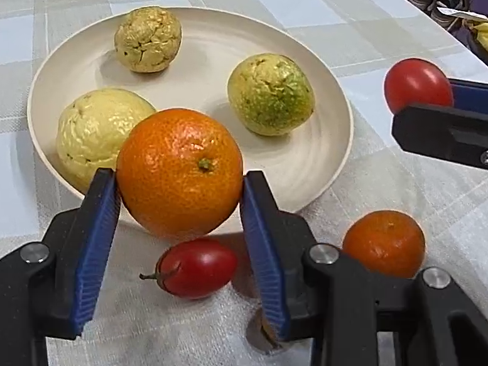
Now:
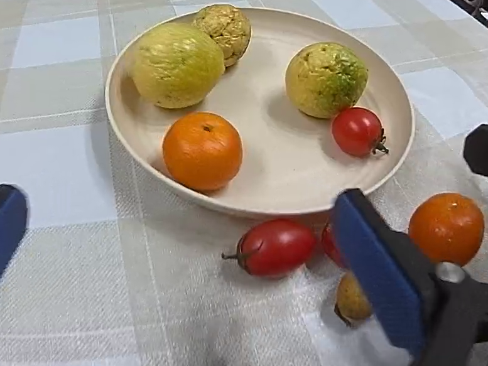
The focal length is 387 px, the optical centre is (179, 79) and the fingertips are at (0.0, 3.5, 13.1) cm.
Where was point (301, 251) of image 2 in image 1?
[224, 271]
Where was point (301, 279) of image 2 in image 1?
[226, 299]
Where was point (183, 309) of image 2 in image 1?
[104, 328]
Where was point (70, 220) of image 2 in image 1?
out of view
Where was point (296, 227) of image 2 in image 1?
[218, 247]
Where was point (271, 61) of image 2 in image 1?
[205, 63]
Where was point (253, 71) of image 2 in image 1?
[185, 75]
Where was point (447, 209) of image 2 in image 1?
[384, 229]
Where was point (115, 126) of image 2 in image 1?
[35, 139]
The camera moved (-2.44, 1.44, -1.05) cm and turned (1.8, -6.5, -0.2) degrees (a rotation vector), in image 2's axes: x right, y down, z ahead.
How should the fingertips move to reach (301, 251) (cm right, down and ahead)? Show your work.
Match in image 1: (224, 271)
Lens distortion: large, but it has little effect on this depth
Without the rotation = (224, 271) rotated by (-1.8, 6.5, 0.2) degrees = (270, 291)
Shift in y = 291 − 251 = 40 px
Pixels from centre = 291 − 79 = 212 px
Depth = (focal length × move down − pixels from centre × move ahead) / shift = (387 × 1.44 − 212 × (-1.05)) / 40 = (557.28 − (-222.6)) / 40 = 779.88 / 40 = 19.5 cm
Right of the camera ≈ 6.9 cm
Down from the camera ≈ 9.7 cm
Offset = (right, down, depth) − fingertips = (6.9, 9.7, 19.5) − (0.0, 3.5, 13.1) = (6.9, 6.2, 6.4) cm
If I closed now, would that point be between the fingertips? no
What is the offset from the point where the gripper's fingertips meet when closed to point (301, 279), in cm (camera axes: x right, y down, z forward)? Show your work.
Match in image 1: (226, 299)
Lens distortion: large, but it has little effect on this depth
Without the rotation = (226, 299) rotated by (-1.8, 6.5, 0.2) degrees = (272, 320)
Shift in y = 320 − 279 = 41 px
Pixels from centre = 320 − 79 = 241 px
Depth = (focal length × move down − pixels from centre × move ahead) / shift = (387 × 1.44 − 241 × (-1.05)) / 41 = (557.28 − (-253.05)) / 41 = 810.33 / 41 = 19.8 cm
Right of the camera ≈ 7.2 cm
Down from the camera ≈ 11.8 cm
Offset = (right, down, depth) − fingertips = (7.2, 11.8, 19.8) − (0.0, 3.5, 13.1) = (7.2, 8.3, 6.7) cm
If I closed now, would that point be between the fingertips? no
